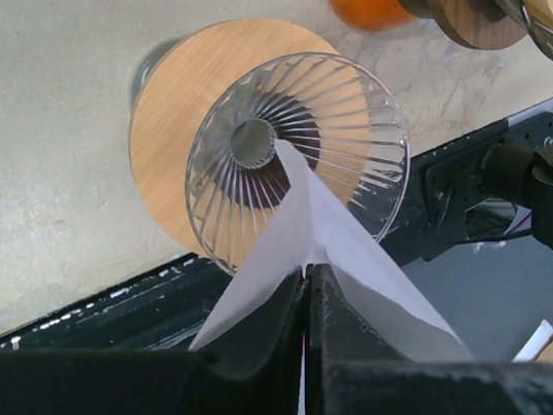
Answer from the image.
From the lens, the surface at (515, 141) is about 466 millimeters away.
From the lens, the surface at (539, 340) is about 612 millimeters away.
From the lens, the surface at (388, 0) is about 293 millimeters away.
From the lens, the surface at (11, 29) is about 284 millimeters away.
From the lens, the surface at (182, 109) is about 196 millimeters away.
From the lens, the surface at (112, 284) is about 362 millimeters away.
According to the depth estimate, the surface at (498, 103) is 456 millimeters from the camera.
